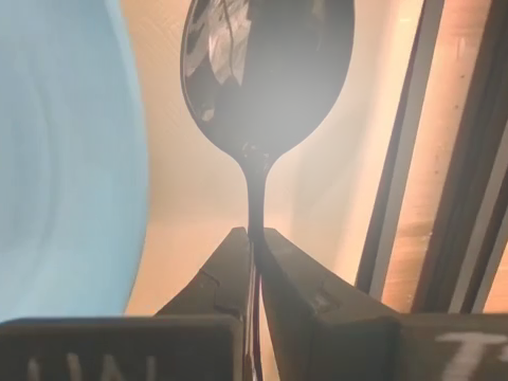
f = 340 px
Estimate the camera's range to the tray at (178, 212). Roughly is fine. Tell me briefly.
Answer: About 15 centimetres.
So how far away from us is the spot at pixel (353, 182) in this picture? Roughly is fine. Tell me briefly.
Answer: 16 centimetres from the camera.
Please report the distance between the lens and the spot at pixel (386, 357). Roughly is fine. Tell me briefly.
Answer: Close to 4 centimetres.
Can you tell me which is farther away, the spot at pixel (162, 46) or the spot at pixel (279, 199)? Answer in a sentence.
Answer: My answer is the spot at pixel (279, 199).
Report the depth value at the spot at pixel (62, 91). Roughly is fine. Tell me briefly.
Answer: Close to 12 centimetres.
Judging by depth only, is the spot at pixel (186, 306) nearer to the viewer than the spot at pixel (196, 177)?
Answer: yes
